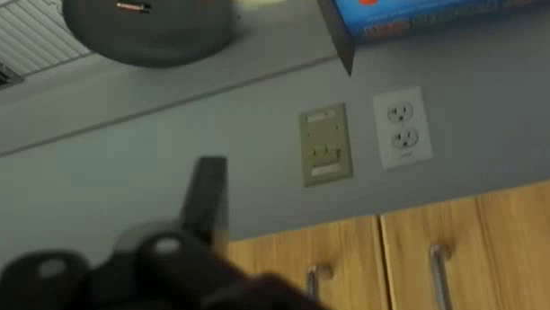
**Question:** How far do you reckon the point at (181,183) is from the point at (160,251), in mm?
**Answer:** Approx. 904 millimeters.

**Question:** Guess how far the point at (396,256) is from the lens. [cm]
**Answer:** Approx. 42.7 centimeters.

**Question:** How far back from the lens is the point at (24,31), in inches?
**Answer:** Approx. 41.9 inches.

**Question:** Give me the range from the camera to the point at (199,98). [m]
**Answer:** Approx. 1.060 meters.

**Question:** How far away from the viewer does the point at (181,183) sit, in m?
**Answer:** Approx. 1.011 meters.

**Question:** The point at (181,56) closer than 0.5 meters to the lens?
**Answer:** No.

